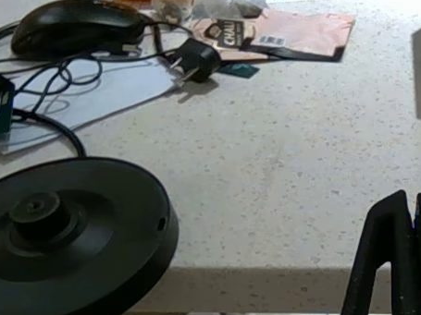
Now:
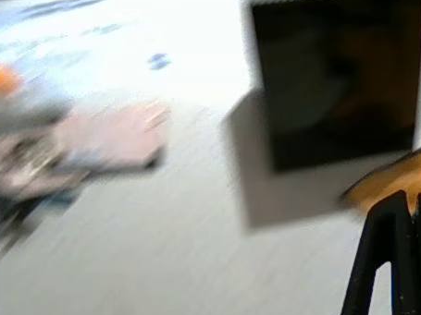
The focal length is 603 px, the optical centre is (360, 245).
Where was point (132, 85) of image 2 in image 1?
[328, 1]
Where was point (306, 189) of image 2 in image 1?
out of view
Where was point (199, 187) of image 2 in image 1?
[375, 80]
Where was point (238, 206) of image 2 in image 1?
[410, 99]
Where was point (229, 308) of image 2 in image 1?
[386, 175]
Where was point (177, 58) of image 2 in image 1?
out of view
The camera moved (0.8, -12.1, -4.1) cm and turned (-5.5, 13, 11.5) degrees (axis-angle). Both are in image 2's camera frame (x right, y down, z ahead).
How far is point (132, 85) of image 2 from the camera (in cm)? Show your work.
Match in image 1: (328, 1)
Lens distortion: small
Without the rotation = (328, 1) rotated by (5.5, -13, -11.5) degrees = (123, -56)
Parallax in y = -56 - 85 = -141 px
Pixels from centre = -56 - 245 = -301 px
Depth = (focal length * move down - pixels from centre * move ahead) / parallax = (603 * (-12.1) - (-301) * (-4.1)) / (-141) = (-7296.3 - 1234.1) / (-141) = -8530.4 / (-141) = 60.5 cm
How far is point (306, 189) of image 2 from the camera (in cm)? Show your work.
Match in image 1: out of view, so can't triangulate
Depth: about 50.4 cm
